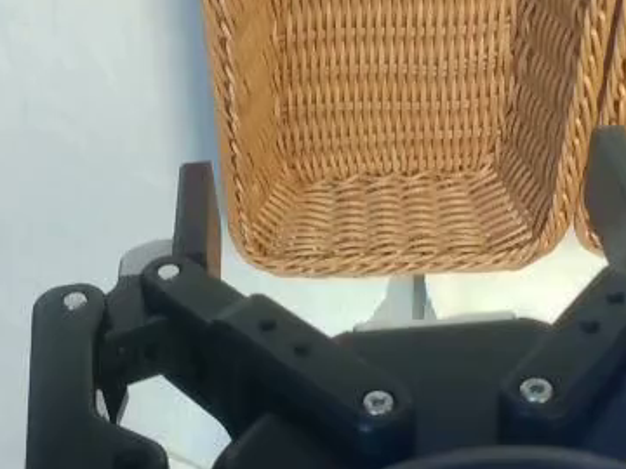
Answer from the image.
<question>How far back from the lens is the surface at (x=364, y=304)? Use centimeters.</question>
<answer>73.7 centimeters</answer>
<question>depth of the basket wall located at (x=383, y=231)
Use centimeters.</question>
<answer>64.1 centimeters</answer>
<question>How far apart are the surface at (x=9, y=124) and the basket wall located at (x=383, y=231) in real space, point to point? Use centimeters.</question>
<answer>23.4 centimeters</answer>
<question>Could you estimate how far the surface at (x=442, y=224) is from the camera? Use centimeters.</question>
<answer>64.3 centimeters</answer>
